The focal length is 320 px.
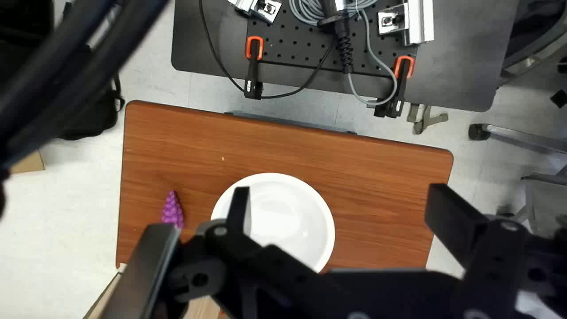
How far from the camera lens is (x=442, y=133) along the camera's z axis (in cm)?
126.5

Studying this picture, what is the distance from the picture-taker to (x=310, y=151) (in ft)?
1.901

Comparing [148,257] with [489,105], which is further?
[489,105]

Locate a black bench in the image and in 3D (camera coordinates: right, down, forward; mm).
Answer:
(301, 48), at (30, -188, 545)

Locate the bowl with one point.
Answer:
(288, 216)

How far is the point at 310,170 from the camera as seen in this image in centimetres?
58.6

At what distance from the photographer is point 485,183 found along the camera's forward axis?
1290 mm

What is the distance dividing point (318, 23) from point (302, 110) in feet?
2.554

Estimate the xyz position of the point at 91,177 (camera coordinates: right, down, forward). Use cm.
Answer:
(-84.1, 7.3, 141.9)

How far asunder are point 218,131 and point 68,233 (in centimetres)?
130.5

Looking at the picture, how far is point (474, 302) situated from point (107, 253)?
1708mm

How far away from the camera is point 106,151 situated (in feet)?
4.561

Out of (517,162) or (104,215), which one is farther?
(104,215)

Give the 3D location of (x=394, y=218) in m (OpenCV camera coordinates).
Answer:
(0.203, 0.106, 0.594)

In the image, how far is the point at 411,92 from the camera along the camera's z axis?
551 millimetres

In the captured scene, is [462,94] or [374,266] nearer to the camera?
[462,94]

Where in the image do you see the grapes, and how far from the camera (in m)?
[172,210], 0.578 m

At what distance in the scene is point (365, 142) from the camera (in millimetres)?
571

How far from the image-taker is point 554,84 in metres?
1.193

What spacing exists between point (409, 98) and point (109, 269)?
153.4 centimetres
